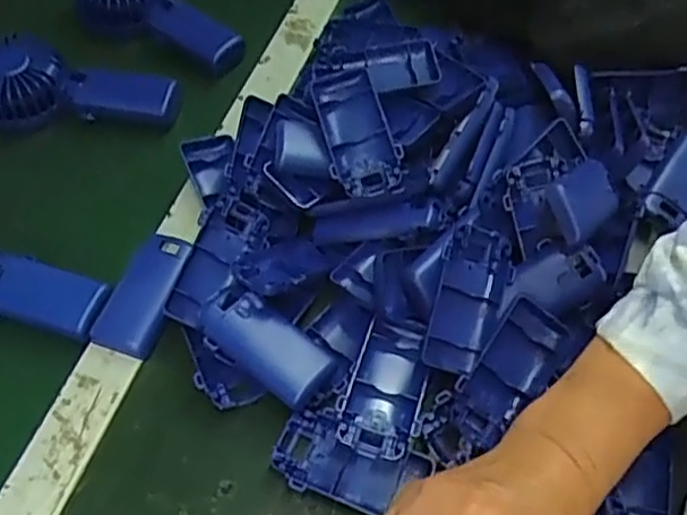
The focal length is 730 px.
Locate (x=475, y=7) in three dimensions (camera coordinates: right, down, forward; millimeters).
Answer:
(107, -202, 583)

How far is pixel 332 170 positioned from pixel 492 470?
0.24 metres

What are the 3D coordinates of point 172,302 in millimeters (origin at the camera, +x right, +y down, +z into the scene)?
(-111, 29, 481)

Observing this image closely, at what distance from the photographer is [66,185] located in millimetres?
664

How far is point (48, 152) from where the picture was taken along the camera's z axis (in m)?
0.65

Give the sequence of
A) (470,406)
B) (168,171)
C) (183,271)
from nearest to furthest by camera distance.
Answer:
(470,406) → (183,271) → (168,171)

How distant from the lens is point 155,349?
48.8cm

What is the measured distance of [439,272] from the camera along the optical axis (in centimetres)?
45.6

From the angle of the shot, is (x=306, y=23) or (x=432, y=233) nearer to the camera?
(x=432, y=233)

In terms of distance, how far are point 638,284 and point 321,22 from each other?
1.196 feet

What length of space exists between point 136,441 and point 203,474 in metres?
0.05

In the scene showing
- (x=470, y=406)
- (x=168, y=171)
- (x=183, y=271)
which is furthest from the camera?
(x=168, y=171)

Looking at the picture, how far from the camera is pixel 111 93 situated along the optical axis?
1.985 feet

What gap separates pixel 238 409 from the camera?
0.47 metres

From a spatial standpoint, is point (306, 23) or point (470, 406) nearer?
point (470, 406)

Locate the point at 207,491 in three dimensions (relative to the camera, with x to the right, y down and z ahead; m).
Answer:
(-0.082, 0.141, 0.447)

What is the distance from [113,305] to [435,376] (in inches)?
8.79

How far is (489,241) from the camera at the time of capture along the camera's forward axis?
47.0 centimetres

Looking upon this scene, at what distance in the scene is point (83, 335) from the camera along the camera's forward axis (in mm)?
501

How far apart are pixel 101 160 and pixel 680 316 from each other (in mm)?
481

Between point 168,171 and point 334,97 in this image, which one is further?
point 168,171

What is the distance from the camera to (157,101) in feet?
1.96

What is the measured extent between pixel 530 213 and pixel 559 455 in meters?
0.19
